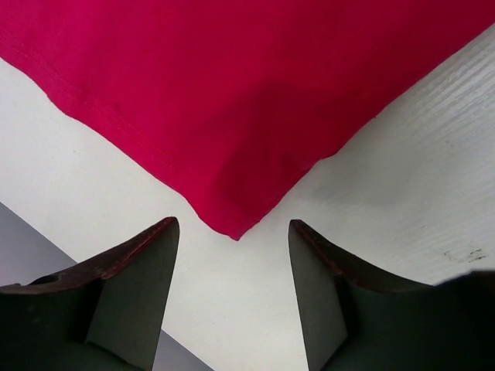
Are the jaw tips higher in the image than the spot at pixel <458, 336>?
yes

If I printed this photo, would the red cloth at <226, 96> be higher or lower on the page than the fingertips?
higher

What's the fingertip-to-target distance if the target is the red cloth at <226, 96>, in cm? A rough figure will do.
6 centimeters

